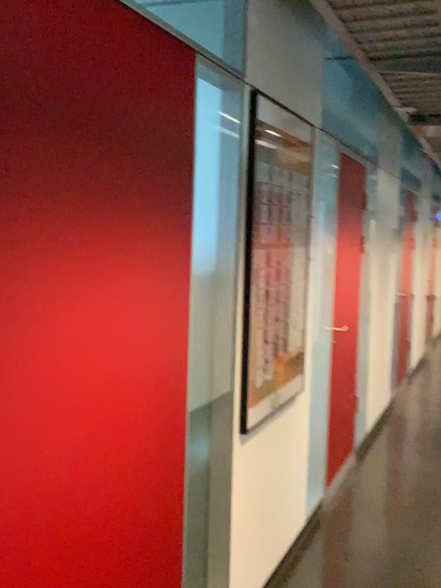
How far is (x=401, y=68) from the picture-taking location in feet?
10.8

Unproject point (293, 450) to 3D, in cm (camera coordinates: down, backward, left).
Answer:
(79, -381, -37)

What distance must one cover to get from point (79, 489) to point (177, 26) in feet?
4.88

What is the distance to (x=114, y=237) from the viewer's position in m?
1.87

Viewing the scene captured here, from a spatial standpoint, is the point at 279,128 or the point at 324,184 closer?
the point at 279,128

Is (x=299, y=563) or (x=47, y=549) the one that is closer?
(x=47, y=549)

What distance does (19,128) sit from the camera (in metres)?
1.46

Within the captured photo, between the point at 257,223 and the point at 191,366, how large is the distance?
64 centimetres

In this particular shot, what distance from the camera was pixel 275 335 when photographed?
10.3 ft

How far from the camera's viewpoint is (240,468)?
117 inches

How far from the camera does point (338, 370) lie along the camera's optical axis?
190 inches

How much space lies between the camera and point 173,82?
2.17 m

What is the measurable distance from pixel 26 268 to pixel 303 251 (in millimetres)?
2588

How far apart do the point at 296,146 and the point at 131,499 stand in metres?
1.98

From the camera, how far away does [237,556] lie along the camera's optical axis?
9.91ft

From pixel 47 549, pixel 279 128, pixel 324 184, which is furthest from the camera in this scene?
pixel 324 184

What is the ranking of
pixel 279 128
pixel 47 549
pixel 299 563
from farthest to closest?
pixel 299 563
pixel 279 128
pixel 47 549

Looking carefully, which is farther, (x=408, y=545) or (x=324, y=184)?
(x=324, y=184)

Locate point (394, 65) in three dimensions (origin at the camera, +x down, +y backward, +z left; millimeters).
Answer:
(-983, -3247, -748)

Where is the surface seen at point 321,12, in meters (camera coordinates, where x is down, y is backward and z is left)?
(-0.94, -2.50, -0.33)

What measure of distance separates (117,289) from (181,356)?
1.60 ft

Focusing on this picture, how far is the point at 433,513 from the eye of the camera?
4.33 metres

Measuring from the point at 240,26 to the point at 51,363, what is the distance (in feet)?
5.33
